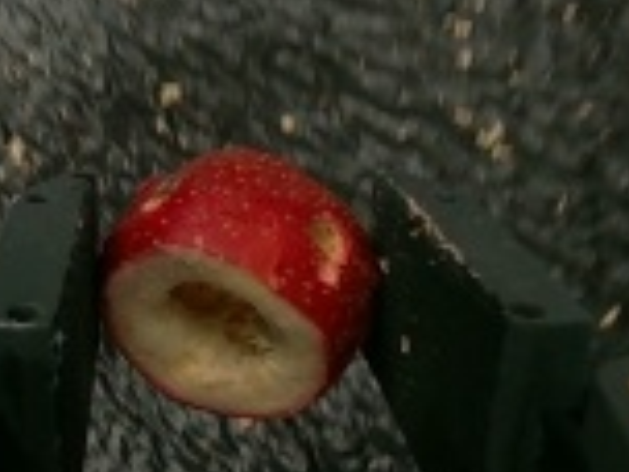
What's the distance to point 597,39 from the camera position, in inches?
6.4 in.
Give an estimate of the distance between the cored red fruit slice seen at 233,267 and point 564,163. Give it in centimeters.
7.9 cm.
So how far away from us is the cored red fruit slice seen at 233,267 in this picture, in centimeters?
9.3 cm.
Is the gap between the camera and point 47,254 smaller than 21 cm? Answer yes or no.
Yes.
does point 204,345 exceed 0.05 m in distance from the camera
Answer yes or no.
Yes.
